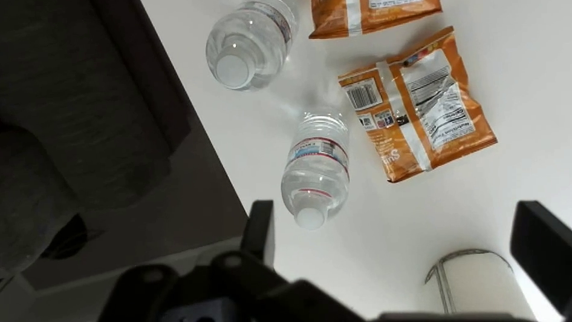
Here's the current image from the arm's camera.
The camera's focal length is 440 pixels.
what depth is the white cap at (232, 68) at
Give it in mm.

309 millimeters.

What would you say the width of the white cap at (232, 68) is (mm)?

25 millimeters.

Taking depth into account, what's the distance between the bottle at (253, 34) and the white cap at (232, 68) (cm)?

3 centimeters.

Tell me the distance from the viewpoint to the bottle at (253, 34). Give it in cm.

32 centimeters.

